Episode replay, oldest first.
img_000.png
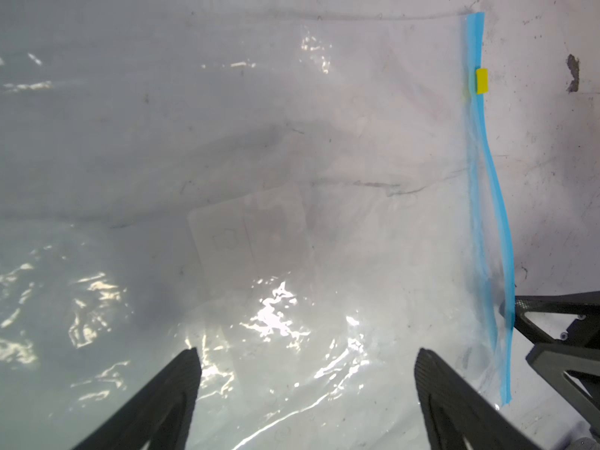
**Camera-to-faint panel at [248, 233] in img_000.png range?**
119 millimeters.

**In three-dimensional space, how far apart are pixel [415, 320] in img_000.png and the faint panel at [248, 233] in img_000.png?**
129 millimeters.

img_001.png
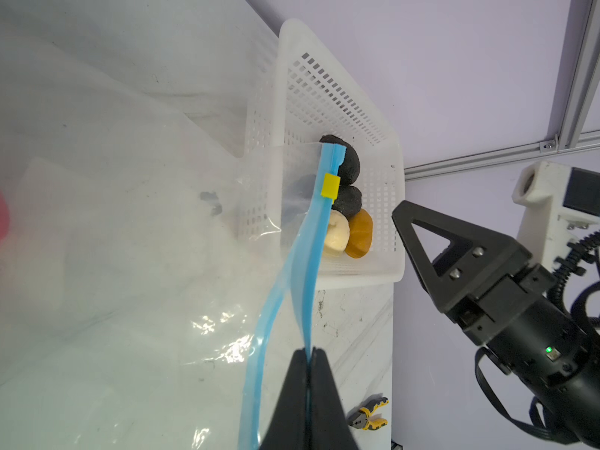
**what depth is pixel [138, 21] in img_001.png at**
247 millimeters.

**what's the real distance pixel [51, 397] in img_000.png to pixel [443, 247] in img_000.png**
210 millimeters.

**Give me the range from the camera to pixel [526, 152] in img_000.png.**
193 millimeters.

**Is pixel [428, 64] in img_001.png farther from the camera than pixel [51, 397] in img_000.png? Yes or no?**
Yes.

